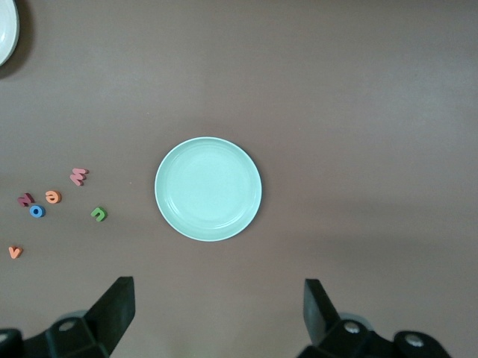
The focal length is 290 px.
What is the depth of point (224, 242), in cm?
57.8
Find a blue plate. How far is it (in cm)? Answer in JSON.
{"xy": [208, 188], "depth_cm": 55.3}
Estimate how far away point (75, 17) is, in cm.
51.3
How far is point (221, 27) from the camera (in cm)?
50.5
